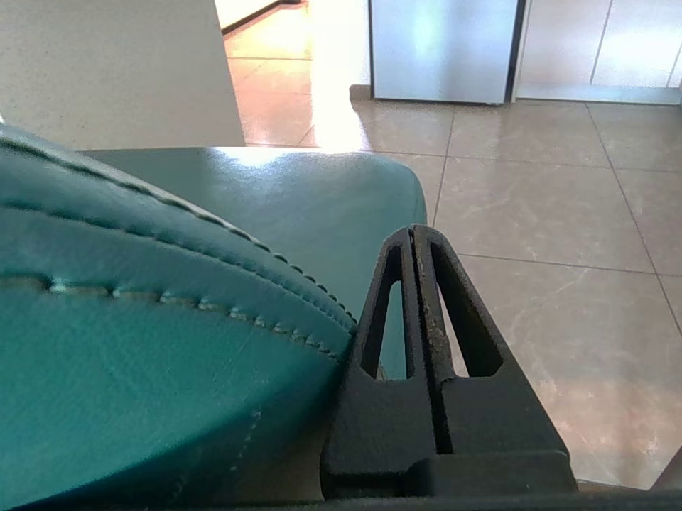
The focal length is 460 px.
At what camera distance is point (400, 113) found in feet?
6.936

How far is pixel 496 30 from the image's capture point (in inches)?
74.17

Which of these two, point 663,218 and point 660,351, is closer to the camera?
point 660,351

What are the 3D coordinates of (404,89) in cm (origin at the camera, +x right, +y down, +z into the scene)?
(31.3, -80.3, 218.0)

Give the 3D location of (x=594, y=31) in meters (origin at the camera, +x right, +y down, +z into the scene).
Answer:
(1.081, -0.954, 1.846)

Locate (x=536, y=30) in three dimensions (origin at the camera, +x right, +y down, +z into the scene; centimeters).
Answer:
(85.3, -98.1, 191.1)

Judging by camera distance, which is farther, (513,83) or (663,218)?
(513,83)

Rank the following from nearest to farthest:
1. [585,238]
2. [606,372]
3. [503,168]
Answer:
[606,372] < [585,238] < [503,168]

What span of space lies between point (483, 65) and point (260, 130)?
40.86 inches

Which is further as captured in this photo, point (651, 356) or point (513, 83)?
point (513, 83)

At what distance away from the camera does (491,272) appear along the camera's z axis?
123.3cm

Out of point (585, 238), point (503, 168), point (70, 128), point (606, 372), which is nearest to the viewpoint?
point (70, 128)

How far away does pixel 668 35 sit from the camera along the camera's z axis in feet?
5.809

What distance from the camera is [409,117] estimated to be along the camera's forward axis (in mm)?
2081

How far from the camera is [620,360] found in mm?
967

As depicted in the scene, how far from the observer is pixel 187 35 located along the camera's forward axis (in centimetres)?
84.9

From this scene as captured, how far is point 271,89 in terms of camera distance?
8.010 feet

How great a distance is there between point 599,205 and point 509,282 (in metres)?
0.512

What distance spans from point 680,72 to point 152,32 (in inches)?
82.59

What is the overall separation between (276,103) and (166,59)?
1518 millimetres

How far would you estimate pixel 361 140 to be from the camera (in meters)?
1.919

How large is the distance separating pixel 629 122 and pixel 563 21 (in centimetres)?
51.6

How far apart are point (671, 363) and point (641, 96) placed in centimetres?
150.3
